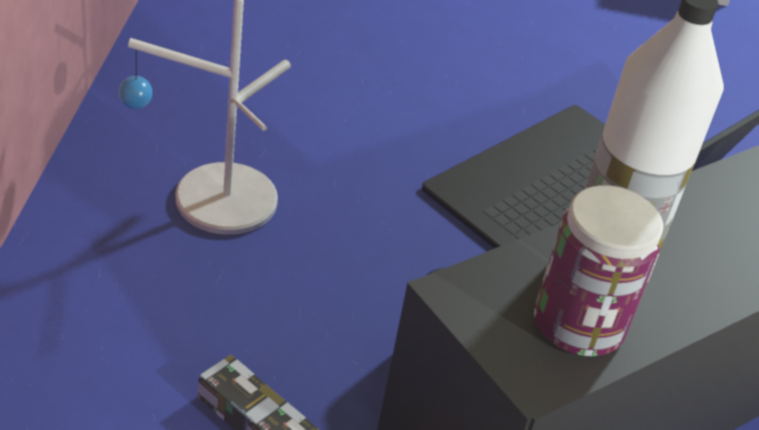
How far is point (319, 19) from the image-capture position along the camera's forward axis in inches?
75.55

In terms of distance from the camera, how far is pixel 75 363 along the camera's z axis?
4.429 feet

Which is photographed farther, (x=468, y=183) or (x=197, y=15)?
(x=197, y=15)

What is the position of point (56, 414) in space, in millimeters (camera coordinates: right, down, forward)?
(-342, 211, 1296)

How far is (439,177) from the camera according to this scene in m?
1.649

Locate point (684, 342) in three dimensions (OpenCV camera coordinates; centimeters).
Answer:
(29.0, 12.1, 116.4)

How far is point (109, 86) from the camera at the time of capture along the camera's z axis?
1.724 m

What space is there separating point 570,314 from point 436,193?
54.7 centimetres

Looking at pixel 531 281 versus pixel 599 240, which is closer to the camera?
pixel 599 240

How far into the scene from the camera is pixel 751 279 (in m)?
1.243

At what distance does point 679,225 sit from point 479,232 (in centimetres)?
34.8

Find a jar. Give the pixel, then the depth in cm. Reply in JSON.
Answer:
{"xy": [598, 270], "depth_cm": 105.6}

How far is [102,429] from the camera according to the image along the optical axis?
4.229 ft

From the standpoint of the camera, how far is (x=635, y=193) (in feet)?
3.595

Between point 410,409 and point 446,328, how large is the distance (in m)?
0.146

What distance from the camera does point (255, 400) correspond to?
1.296 meters

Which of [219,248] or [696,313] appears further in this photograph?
[219,248]

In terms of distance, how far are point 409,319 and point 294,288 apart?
314 mm
